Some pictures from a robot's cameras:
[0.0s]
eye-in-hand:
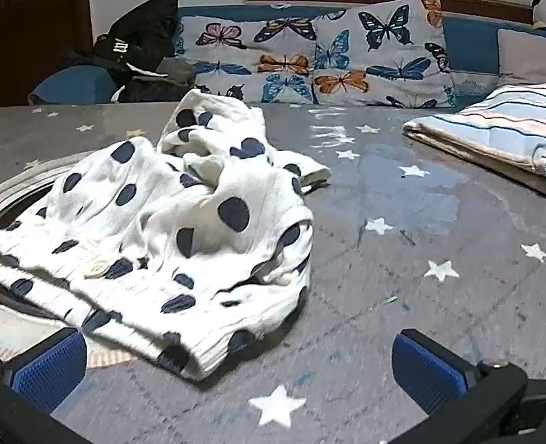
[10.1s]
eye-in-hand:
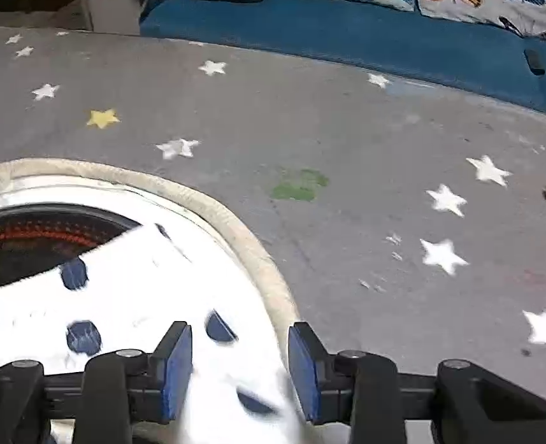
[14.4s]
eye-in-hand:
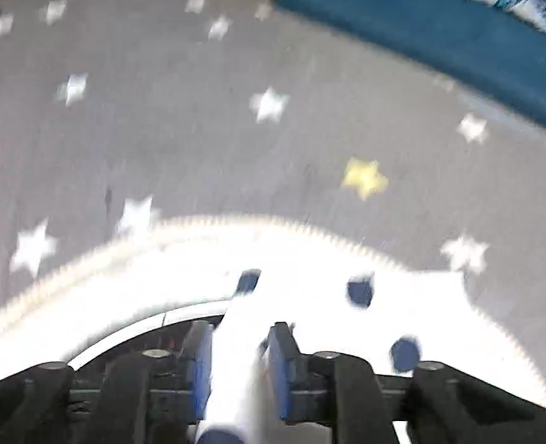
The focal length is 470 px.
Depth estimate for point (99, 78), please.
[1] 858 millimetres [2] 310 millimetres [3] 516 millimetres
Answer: [2] 310 millimetres
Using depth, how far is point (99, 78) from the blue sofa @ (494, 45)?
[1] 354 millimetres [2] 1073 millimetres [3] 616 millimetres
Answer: [2] 1073 millimetres
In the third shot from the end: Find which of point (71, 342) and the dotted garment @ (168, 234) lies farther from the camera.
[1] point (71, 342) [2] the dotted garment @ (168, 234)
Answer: [2] the dotted garment @ (168, 234)
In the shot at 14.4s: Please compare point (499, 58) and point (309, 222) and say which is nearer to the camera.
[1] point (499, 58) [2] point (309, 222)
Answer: [2] point (309, 222)
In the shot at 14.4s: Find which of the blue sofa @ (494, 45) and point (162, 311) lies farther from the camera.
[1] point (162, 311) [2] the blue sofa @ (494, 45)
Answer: [2] the blue sofa @ (494, 45)
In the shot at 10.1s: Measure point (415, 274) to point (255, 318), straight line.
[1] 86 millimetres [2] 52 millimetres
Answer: [1] 86 millimetres
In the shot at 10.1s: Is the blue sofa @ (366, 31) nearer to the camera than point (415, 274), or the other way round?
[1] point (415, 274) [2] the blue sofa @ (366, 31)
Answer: [1] point (415, 274)
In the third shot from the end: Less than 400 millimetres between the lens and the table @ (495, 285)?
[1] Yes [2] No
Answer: [1] Yes
